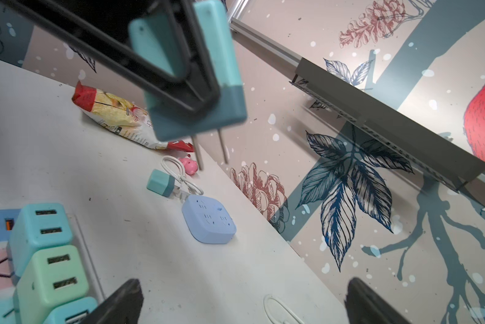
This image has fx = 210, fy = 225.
fingers to the blue socket block at column 41, row 229 how far
Report lengths in cm.
Answer: 16.1
Along the approach axis only, how far from the fingertips to the plug at column 53, row 283? Report lengths in cm.
Answer: 2.9
What side-to-side motion aligns the claw with the plug at column 53, row 283? Report lengths in cm. Use signs: + is right.
Answer: -12.3
